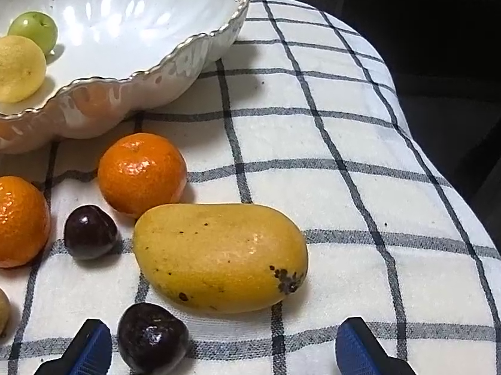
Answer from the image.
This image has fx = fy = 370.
**Please work out how wide the smooth yellow mango @ (x=232, y=259) is. Give it in cm.**
4.4

**Compute the real length of the smooth yellow mango @ (x=232, y=259). Give it in cm.**
7.1

**Find the distance between the dimpled lemon @ (x=12, y=64) and the bowl @ (x=139, y=26). Give it in cm.**
14.3

